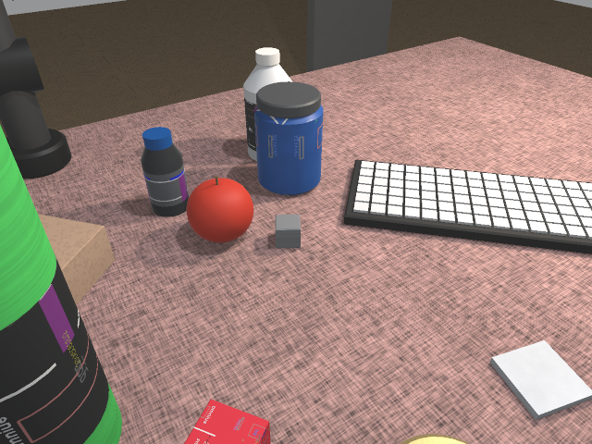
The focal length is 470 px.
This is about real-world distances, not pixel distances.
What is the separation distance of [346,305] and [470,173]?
0.887 feet

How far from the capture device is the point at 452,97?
0.823m

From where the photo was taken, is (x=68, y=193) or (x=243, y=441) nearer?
(x=243, y=441)

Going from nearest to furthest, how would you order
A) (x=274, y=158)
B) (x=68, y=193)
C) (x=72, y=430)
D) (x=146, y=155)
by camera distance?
(x=72, y=430)
(x=146, y=155)
(x=274, y=158)
(x=68, y=193)

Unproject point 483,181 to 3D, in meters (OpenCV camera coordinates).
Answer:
(0.233, -0.050, 0.578)

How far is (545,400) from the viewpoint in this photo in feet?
1.148

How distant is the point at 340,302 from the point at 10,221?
0.969ft

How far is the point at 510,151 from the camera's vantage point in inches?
26.32

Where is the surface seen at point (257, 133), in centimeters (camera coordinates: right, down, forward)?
(-4.5, -10.3, 54.5)

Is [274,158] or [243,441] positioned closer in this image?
[243,441]

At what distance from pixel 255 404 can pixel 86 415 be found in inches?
4.78

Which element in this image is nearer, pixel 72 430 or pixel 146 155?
pixel 72 430

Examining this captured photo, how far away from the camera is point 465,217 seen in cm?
51.4

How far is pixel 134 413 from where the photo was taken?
0.348 metres

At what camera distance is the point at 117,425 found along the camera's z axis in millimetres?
331

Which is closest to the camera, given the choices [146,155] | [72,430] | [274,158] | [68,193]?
[72,430]

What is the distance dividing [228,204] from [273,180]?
0.360ft

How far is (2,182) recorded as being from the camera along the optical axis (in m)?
0.200

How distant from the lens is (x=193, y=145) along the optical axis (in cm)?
68.1

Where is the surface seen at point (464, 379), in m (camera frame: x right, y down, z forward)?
(0.135, 0.126, 0.372)

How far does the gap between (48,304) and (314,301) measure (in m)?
0.249

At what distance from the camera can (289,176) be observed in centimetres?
55.4

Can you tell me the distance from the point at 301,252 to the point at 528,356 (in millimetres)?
231
